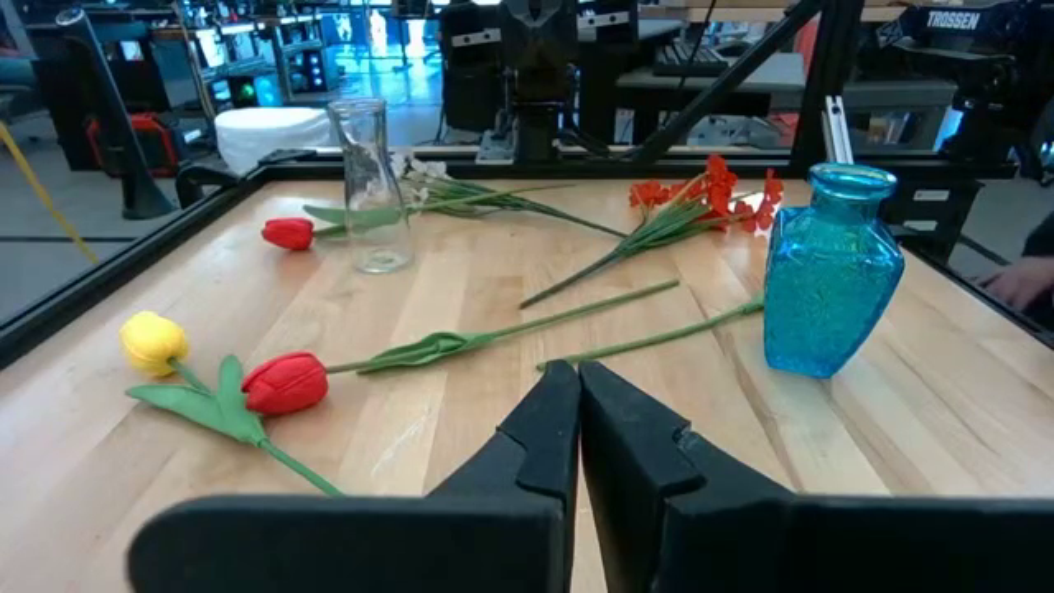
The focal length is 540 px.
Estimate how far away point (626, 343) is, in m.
0.389
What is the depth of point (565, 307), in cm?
43.4
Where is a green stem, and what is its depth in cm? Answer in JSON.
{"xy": [269, 447], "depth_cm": 28.7}
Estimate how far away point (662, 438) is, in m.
0.072
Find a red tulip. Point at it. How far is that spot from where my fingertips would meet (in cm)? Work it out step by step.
Where the fingertips would meet: at (580, 395), depth ~ 11.0 cm
Red tulip: at (287, 386), depth ~ 31.1 cm
Ahead = object depth - fingertip depth = 31.1 - 11.0 = 20.1 cm
Right of the fingertips ~ -15.3 cm
Down from the fingertips ~ 3.0 cm
Straight-line distance = sqrt(ahead**2 + right**2 + down**2) = sqrt(20.1**2 + (-15.3)**2 + 3.0**2) = 25.4 cm
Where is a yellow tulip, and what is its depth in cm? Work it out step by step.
Pixel: (152, 336)
Edge pixels: (120, 329), (181, 357)
Apparent size = sqrt((181 - 120)**2 + (357 - 329)**2) = 67 px
Physical size ~ 4.4 cm
Distance = focal length * physical size / apparent size = 540 * 4.4 / 67 = 35.5 cm
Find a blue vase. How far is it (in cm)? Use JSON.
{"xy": [835, 261], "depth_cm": 30.8}
